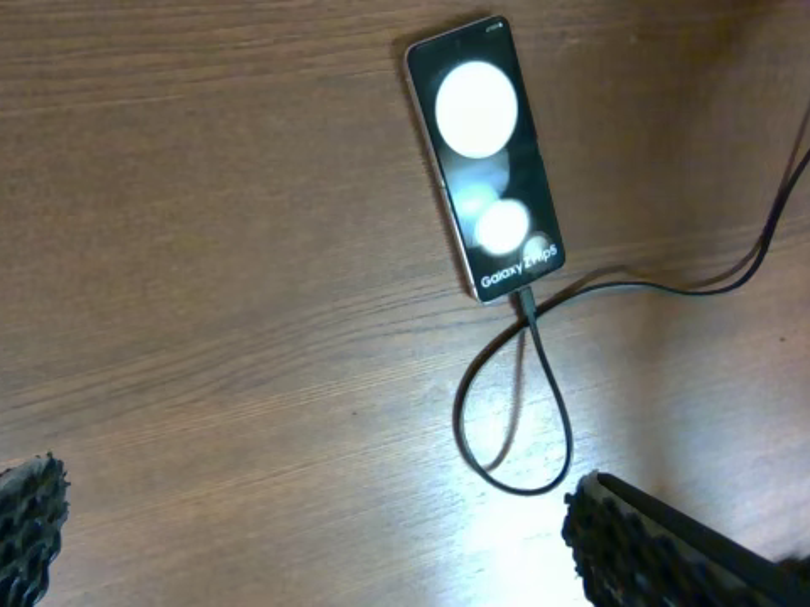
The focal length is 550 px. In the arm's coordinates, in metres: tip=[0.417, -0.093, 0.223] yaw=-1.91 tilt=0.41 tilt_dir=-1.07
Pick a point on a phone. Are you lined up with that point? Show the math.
Phone: at (464, 73)
Going straight down, the gripper lands at: (215, 300)
Gap right in the picture ≈ 0.145 m
Gap up in the picture ≈ 0.133 m
Picture right, in the arm's axes = (cos(yaw), sin(yaw)) = (cos(-1.91), sin(-1.91)) = (-0.333, -0.943)
Picture up, in the arm's axes = (-sin(yaw), cos(yaw)) = (0.943, -0.333)
Move = gap right · picture right + gap up · picture up = 0.145 · (-0.333, -0.943) + 0.133 · (0.943, -0.333) = (0.077, -0.181) m
New position = tip + move = (0.417, -0.093) + (0.077, -0.181) = (0.494, -0.274) m
Distance to move = √(0.077² + (-0.181)²) = 0.197 m
Lined up (within 0.02 m)? 0.197 ≥ 0.02, so no
